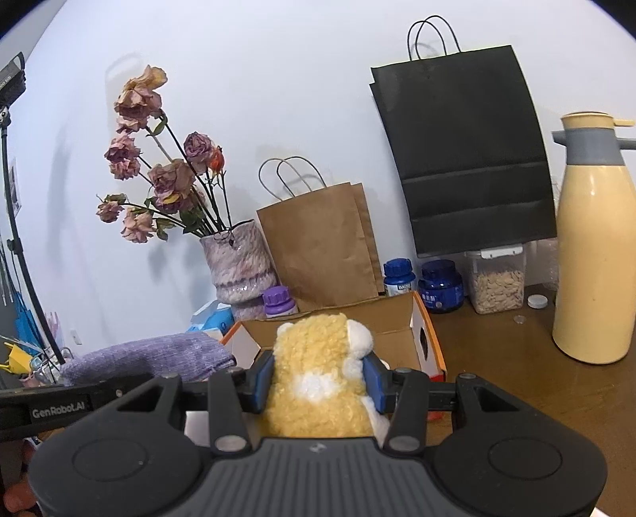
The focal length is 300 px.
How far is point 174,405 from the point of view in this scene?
0.232 ft

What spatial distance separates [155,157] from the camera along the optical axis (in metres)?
0.639

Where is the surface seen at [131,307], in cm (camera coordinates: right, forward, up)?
(-66.0, 88.9, -7.2)

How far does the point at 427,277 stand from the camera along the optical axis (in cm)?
51.6

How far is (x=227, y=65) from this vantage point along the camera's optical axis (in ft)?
1.656

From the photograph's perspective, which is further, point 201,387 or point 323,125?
point 323,125

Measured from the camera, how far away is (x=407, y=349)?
17.13 inches

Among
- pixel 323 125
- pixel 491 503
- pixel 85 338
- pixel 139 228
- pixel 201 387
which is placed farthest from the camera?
pixel 85 338

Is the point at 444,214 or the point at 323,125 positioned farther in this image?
the point at 323,125

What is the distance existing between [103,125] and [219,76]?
487mm

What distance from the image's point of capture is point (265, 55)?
47.9 centimetres

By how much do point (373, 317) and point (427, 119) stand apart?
1.103ft

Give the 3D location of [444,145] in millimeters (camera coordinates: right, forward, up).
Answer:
(191, 383, 215)

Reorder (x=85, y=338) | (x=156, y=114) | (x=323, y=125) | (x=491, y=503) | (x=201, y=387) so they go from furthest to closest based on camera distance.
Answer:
(x=85, y=338) > (x=323, y=125) > (x=156, y=114) > (x=201, y=387) > (x=491, y=503)

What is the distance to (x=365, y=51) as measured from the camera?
43.1 centimetres

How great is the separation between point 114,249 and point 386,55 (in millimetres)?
957

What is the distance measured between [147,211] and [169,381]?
53.5 cm

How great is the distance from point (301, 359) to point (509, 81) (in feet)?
1.592

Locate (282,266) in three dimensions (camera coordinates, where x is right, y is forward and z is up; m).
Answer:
(-0.073, 0.595, 0.042)

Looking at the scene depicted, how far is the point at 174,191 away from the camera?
0.437m

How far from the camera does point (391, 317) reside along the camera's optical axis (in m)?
0.488

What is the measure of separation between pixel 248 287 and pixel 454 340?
15.22 inches

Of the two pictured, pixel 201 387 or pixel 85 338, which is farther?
pixel 85 338
